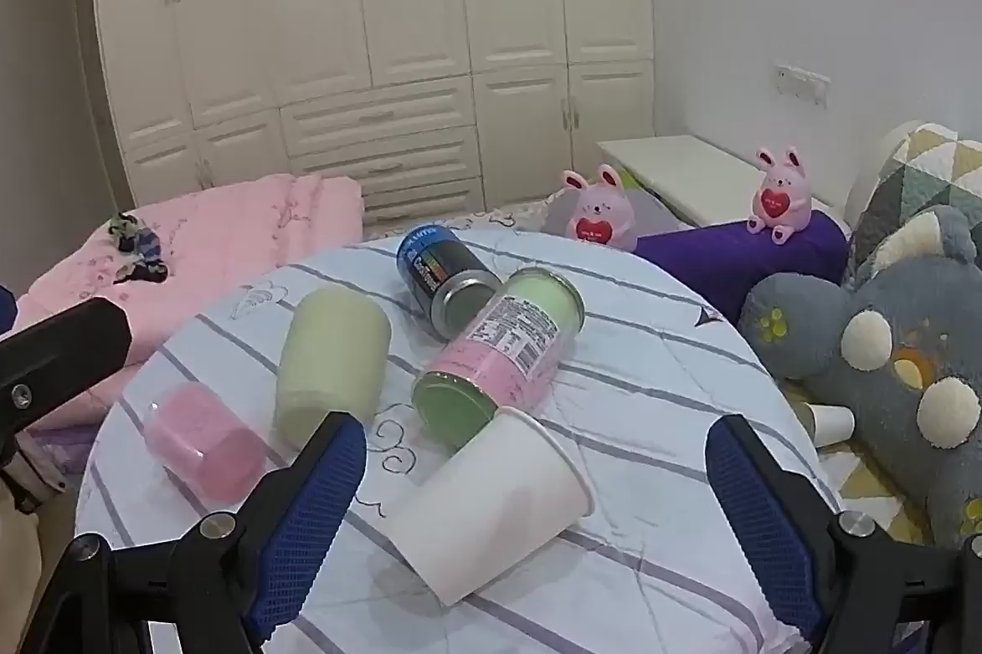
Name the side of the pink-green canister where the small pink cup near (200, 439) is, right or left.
Left
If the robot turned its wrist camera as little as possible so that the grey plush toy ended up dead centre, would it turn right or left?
Right
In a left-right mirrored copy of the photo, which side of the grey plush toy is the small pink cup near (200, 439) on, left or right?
Right
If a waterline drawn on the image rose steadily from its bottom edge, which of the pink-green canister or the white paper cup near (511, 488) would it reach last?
The pink-green canister
